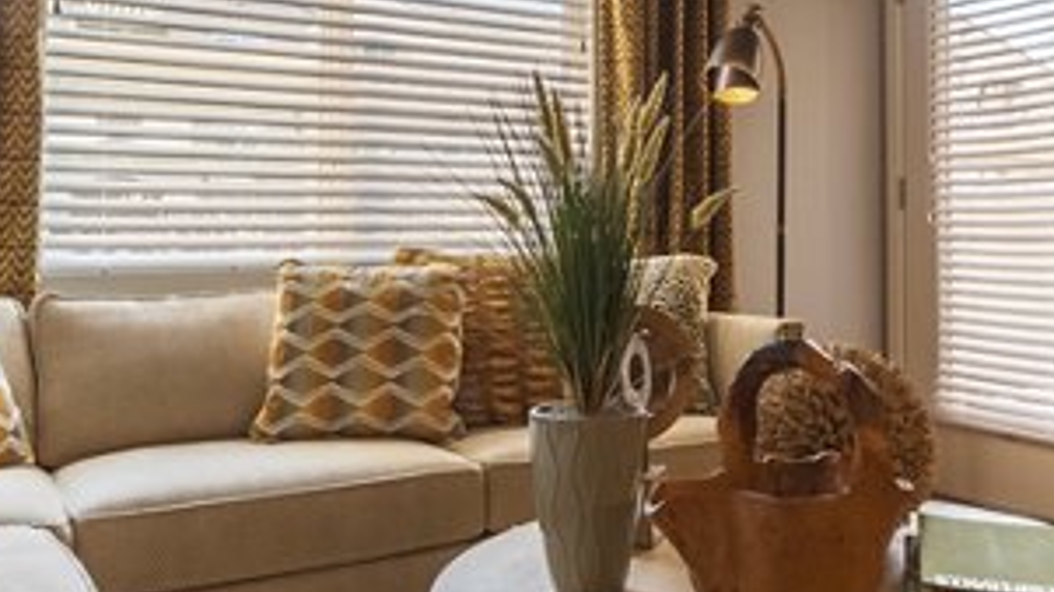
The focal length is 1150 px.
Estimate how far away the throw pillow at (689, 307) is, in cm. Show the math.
Edges: (692, 253), (690, 410)
Physical size: about 39.7 cm
Size in the image = sqrt((692 - 690)^2 + (410 - 253)^2) = 157 px
Depth = focal length * physical size / size in the image = 1150 * 39.7 / 157 = 290.8 cm
